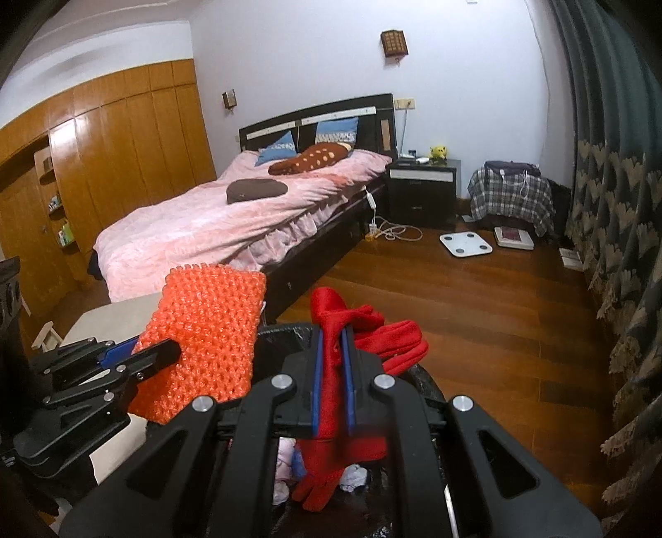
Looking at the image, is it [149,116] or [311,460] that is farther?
[149,116]

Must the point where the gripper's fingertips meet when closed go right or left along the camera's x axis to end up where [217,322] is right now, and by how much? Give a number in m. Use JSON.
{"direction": "left", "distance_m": 0.083}

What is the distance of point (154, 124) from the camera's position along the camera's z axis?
2.28 meters

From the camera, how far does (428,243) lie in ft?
5.03

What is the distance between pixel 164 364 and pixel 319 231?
3.980 feet

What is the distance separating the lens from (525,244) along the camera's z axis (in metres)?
1.27

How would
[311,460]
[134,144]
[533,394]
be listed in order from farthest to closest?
[134,144] > [533,394] > [311,460]

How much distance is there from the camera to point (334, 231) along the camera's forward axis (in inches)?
55.71

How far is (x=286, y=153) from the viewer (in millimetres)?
2149

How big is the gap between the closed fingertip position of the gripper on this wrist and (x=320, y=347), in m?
0.03

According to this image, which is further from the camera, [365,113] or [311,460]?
[365,113]

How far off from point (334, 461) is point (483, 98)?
208.2cm

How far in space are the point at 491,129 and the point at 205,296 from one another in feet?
6.62

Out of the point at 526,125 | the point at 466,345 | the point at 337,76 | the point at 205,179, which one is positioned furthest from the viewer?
the point at 205,179

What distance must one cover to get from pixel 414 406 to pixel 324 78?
2499 millimetres

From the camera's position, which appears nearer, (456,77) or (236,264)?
(236,264)

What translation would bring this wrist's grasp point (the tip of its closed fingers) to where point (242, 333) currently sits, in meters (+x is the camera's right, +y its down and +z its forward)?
(-0.066, 0.008, 0.041)

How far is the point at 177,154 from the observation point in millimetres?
2723

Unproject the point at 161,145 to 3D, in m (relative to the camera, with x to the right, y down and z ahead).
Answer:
(-2.249, -1.668, 2.486)

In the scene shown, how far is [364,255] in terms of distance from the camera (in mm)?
1524

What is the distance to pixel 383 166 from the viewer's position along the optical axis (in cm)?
177.8

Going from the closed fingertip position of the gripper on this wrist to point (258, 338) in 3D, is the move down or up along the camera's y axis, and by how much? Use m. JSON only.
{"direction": "down", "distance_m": 0.063}

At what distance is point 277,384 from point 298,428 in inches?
0.67

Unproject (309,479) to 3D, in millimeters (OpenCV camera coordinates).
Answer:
(-29, 265, 242)

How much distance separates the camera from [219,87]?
7.965ft

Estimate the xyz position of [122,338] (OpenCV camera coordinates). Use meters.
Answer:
(-0.458, 0.146, 0.398)

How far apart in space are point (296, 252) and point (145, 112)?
10.236 ft
